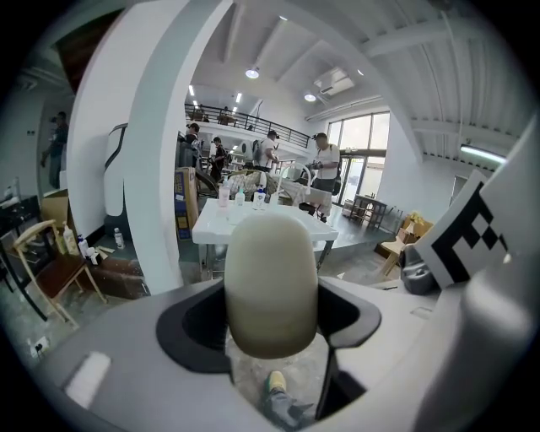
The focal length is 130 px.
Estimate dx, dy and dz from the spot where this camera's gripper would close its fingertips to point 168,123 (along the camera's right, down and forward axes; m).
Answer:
(-0.518, -0.520, 0.344)

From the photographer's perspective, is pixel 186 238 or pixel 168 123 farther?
pixel 186 238

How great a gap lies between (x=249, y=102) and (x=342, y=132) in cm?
458.6

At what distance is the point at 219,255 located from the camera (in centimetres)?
106.7

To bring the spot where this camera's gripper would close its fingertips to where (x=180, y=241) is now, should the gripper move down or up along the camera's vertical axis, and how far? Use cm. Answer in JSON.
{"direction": "down", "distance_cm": 19.2}

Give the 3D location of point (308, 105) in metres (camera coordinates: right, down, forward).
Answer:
(2.065, -5.964, 5.456)

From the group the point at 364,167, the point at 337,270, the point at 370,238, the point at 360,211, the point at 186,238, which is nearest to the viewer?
the point at 186,238

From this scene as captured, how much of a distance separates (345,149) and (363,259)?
4955 mm

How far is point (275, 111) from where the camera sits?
5.26 m

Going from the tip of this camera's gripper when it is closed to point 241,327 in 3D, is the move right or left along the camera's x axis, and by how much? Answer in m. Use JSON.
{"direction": "left", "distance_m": 0.029}

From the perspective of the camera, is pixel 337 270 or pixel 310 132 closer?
pixel 337 270

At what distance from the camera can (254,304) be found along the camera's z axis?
0.256 ft

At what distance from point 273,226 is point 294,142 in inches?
290.33

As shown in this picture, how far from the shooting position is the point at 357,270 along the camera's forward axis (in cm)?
165.1

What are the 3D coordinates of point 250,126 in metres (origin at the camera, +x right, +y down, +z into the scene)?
(-0.946, -4.320, 5.325)

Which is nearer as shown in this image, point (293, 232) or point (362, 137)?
point (293, 232)

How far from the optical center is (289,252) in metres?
0.09

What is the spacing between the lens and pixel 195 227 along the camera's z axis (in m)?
0.42

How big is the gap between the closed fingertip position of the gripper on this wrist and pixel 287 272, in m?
0.03

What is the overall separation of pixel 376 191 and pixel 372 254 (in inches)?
119.16

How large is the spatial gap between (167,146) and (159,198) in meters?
0.28

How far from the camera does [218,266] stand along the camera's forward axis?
1004mm

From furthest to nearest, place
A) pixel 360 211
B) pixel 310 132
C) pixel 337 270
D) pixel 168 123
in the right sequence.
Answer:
pixel 310 132
pixel 360 211
pixel 337 270
pixel 168 123

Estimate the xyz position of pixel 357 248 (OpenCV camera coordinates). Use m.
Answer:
(1.486, 0.548, 1.898)

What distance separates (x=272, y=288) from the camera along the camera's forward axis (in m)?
0.08

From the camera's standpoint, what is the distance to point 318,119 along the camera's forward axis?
551.6 centimetres

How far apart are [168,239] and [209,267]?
433 millimetres
